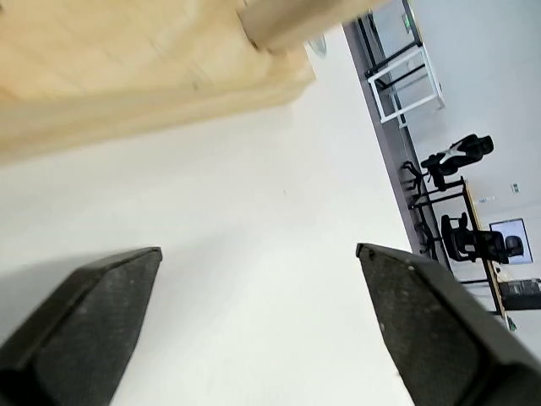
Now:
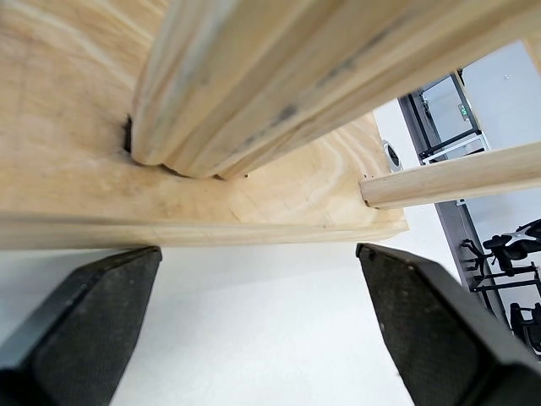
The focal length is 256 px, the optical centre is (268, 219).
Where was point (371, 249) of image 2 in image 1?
on the gripper
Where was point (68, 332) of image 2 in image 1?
on the gripper
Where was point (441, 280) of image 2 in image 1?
on the gripper
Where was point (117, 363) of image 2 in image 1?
on the gripper
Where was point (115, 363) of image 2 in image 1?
on the gripper
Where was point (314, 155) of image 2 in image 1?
out of view
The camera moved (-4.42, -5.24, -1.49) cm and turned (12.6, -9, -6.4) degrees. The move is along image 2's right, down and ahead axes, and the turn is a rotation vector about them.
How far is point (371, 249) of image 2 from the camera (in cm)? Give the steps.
Match in image 1: it moves with the camera, so can't triangulate
Estimated depth ≈ 9.1 cm
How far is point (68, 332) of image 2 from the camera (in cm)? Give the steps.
Match in image 1: it moves with the camera, so can't triangulate
Estimated depth ≈ 5.5 cm
